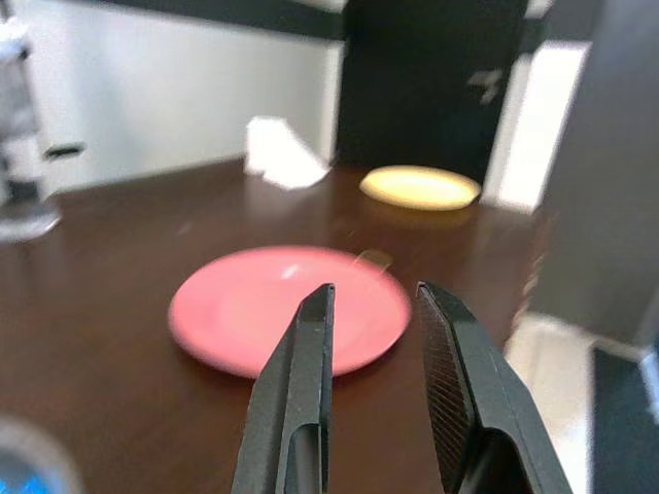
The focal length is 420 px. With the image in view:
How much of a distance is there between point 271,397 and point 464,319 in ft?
0.138

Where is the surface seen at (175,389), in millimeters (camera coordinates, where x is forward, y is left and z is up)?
(294, 110, -105)

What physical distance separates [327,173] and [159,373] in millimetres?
663

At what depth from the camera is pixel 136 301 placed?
0.391 metres

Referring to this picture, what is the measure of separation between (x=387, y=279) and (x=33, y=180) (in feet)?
1.445

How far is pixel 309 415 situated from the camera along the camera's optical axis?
0.066 metres

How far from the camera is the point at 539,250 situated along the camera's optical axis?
2.061 feet

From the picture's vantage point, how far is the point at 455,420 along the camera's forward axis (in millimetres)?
73

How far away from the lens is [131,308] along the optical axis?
0.380 metres

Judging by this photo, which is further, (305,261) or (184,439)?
(305,261)

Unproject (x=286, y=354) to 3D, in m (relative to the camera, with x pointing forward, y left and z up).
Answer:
(0.079, 0.008, -0.021)

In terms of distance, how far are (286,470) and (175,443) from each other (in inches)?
9.16

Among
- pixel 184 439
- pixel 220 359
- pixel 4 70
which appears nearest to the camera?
pixel 184 439

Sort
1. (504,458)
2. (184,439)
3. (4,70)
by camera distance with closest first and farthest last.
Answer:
1. (504,458)
2. (184,439)
3. (4,70)

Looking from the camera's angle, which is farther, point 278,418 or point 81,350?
point 81,350

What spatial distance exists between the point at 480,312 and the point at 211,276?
0.939 ft

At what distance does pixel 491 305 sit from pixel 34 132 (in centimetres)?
57.8

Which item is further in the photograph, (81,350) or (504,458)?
(81,350)

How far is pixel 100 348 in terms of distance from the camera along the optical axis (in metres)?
0.326

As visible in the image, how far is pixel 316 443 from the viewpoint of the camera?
0.066 meters

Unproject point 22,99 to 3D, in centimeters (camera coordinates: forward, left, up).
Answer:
(47.6, 35.5, 16.5)

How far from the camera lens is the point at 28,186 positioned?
48.8cm

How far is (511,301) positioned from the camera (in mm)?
472
